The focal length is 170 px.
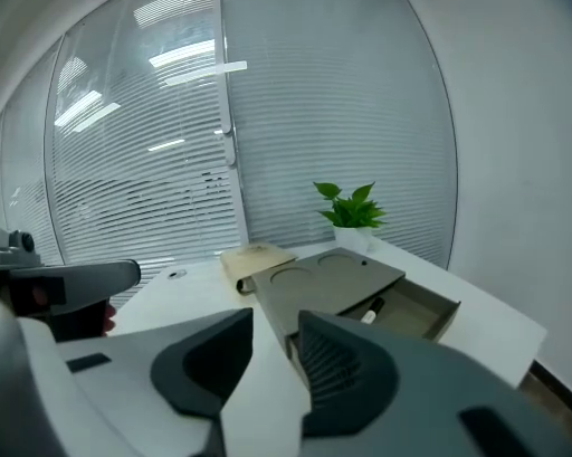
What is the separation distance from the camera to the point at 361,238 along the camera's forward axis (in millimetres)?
421

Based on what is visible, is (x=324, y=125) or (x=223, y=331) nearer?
(x=223, y=331)

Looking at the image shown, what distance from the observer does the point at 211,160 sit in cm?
52.8

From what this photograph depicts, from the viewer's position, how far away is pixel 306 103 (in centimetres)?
52.5

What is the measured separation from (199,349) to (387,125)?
83.4 cm

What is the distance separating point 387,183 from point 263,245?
0.557 metres

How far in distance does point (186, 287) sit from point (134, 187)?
0.447 m

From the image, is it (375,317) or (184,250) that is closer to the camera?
(375,317)

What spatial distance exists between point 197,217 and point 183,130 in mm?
317

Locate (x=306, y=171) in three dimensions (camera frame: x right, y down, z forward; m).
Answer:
(0.074, -0.204, 0.584)

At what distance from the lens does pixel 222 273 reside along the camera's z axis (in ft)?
1.552

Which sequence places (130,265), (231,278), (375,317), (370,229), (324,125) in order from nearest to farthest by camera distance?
1. (130,265)
2. (375,317)
3. (231,278)
4. (370,229)
5. (324,125)

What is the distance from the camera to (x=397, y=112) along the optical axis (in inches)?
22.19

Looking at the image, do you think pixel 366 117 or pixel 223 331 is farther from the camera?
pixel 366 117

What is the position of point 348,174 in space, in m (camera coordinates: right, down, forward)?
(0.235, -0.203, 0.603)

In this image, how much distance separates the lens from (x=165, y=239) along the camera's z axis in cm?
55.8

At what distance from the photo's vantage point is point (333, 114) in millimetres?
544

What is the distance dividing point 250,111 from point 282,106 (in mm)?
111

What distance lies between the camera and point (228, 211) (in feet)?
1.886

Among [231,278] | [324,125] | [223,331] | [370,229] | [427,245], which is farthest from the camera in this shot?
[427,245]

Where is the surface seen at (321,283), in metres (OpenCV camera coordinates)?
(0.062, 0.096, 0.284)

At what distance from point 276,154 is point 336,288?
47.7cm

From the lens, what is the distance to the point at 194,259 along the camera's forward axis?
1.936ft
